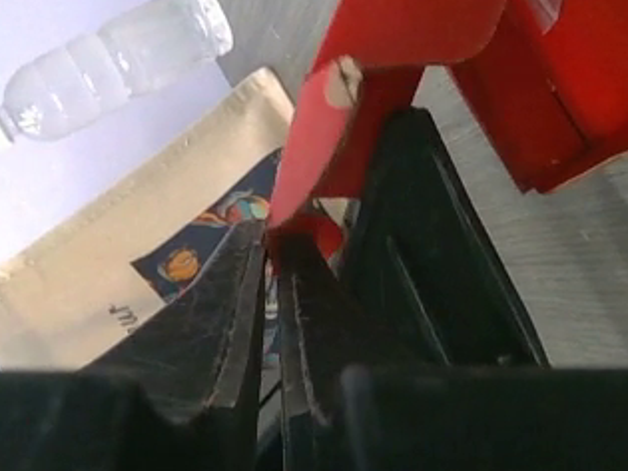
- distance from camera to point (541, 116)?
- 21.7 centimetres
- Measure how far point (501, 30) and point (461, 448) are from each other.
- 19.9 centimetres
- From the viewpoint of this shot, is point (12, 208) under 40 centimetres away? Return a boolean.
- false
